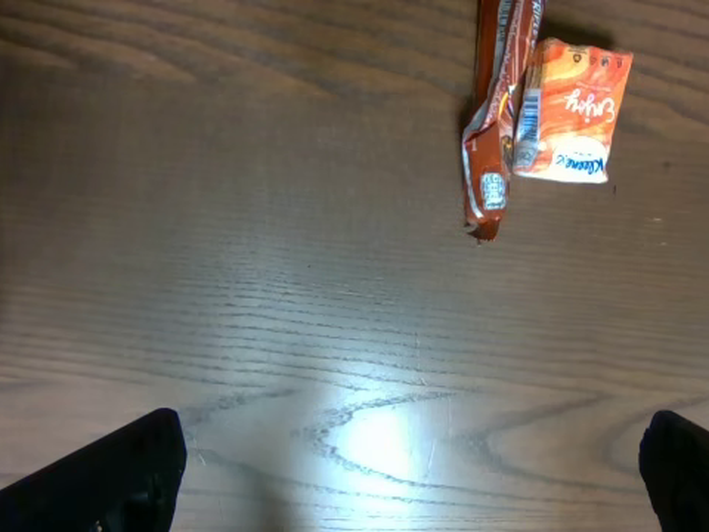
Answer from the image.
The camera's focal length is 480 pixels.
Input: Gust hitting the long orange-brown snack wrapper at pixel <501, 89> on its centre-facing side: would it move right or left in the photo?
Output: Right
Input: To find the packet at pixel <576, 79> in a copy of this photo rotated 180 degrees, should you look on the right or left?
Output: Left
